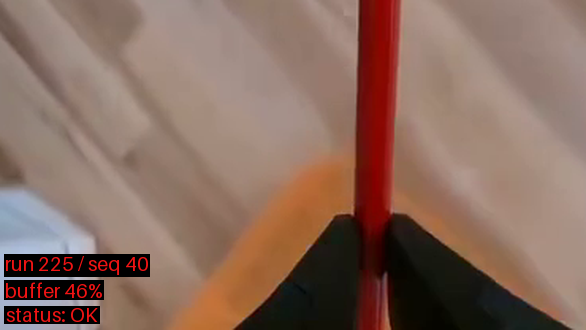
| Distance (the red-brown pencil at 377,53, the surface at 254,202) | 24.1 cm |
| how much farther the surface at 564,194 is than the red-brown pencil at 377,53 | 18.1 cm |
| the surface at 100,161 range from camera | 35.4 cm |
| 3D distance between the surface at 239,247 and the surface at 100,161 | 11.2 cm |
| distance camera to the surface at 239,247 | 33.5 cm |
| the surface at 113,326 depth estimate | 37.1 cm |
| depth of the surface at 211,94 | 32.4 cm |
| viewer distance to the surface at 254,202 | 32.7 cm |
